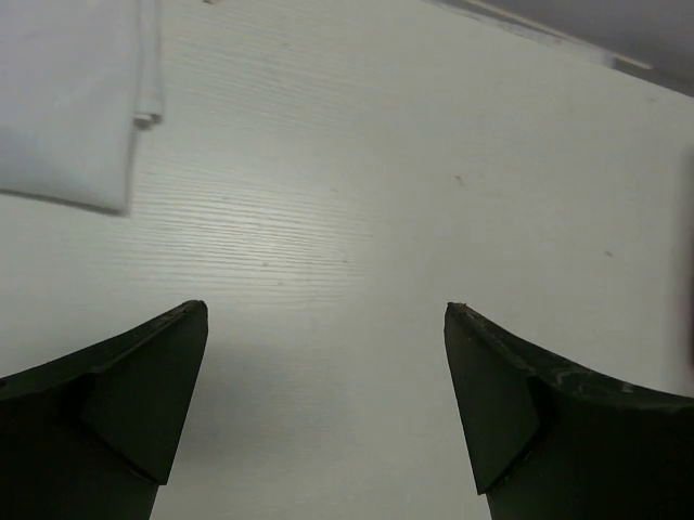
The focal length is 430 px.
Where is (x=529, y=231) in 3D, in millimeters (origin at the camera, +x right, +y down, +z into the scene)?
(195, -34, 433)

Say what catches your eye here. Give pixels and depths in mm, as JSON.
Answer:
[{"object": "white t-shirt", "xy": [66, 98], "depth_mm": 298}]

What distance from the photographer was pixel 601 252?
465 mm

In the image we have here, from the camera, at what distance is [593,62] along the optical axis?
19.03 inches

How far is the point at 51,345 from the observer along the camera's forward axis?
285 millimetres

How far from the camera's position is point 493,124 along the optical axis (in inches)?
16.80

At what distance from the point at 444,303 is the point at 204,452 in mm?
235

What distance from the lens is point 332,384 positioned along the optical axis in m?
0.350

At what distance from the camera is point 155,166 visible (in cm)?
31.6

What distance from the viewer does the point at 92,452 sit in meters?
0.083

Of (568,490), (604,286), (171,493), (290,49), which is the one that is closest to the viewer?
(568,490)

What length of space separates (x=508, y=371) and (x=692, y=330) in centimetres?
57.1

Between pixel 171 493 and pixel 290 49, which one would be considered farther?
pixel 290 49

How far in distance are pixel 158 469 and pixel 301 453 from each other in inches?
9.65

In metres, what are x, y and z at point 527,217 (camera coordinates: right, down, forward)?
(0.193, -0.048, 0.433)

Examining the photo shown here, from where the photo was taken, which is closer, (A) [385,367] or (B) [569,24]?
(A) [385,367]

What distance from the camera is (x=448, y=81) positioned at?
0.411 metres

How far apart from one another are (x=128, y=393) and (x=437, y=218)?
338 mm
